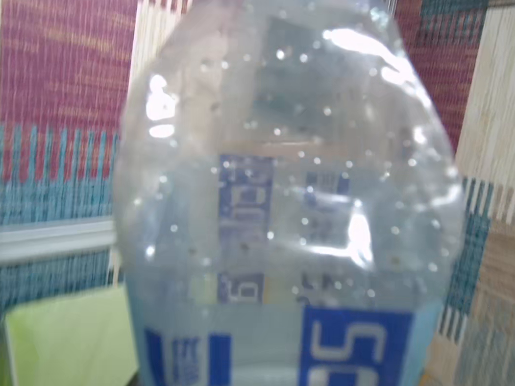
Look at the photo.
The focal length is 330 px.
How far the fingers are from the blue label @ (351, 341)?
Approximately 4.6 centimetres
